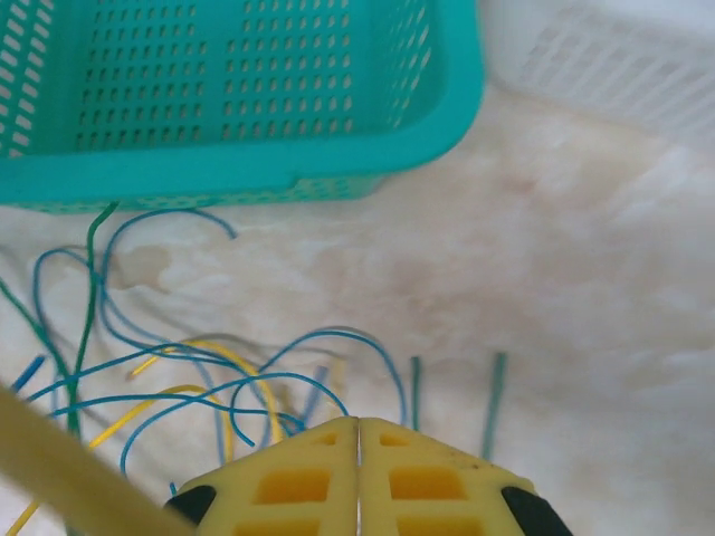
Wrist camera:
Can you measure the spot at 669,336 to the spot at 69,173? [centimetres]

26.8 cm

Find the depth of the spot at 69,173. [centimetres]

13.9 cm

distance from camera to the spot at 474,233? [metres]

0.236 m

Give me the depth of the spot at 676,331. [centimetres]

21.8 cm

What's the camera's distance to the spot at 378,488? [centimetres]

6.3 cm

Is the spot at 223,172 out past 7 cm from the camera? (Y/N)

Y

